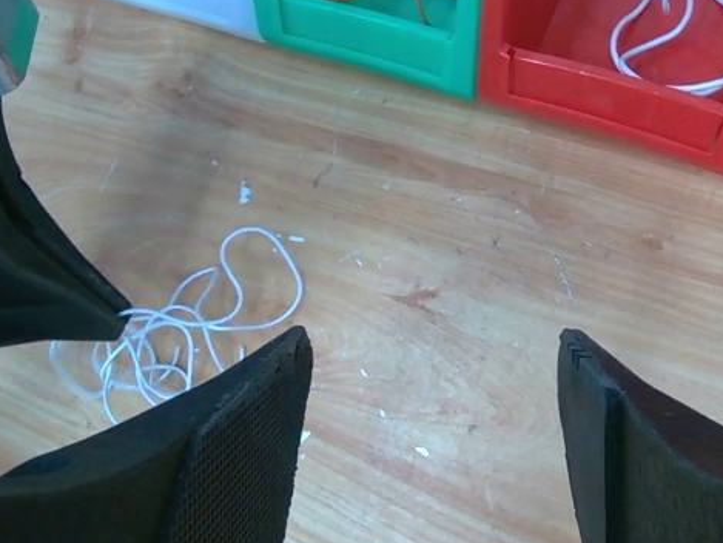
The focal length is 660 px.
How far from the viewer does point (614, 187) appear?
0.292m

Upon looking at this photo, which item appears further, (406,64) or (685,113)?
(406,64)

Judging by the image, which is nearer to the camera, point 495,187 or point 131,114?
point 495,187

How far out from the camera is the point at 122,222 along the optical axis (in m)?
0.399

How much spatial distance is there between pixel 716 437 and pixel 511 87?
0.741 feet

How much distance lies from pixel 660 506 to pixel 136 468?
0.057 meters

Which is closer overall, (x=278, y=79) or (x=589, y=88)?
(x=589, y=88)

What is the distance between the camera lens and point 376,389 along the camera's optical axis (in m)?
0.321

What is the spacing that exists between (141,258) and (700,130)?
0.297m

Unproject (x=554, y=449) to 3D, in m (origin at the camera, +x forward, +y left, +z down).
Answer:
(0.283, -0.085, 0.078)

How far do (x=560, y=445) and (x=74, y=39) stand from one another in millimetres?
379

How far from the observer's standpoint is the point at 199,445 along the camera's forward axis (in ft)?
0.289

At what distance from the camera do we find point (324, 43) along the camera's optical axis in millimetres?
325

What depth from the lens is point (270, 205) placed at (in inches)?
14.29

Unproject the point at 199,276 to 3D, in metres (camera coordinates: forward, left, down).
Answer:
(0.372, 0.084, 0.003)

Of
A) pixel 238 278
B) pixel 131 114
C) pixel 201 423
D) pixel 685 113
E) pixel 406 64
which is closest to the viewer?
pixel 201 423

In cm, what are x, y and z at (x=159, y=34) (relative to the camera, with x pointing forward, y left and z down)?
(41.5, 11.8, -14.2)

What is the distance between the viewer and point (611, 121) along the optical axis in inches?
10.41

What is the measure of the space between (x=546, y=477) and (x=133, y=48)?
1.119 ft

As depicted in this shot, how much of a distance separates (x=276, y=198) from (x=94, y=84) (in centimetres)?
15.3

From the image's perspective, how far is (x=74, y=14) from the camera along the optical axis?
44.5cm

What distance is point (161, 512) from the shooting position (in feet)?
0.254

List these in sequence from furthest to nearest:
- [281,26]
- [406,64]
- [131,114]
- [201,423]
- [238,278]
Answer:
[131,114] → [238,278] → [281,26] → [406,64] → [201,423]
